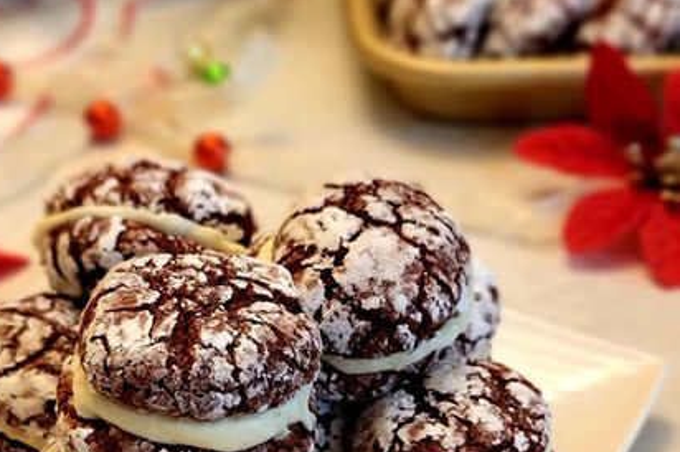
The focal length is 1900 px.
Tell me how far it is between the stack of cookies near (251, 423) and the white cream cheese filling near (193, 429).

1.2 centimetres

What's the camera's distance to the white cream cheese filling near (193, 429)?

39.6 centimetres

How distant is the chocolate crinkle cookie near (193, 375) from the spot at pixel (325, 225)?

5.9 centimetres

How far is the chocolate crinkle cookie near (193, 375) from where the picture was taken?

39.0 centimetres

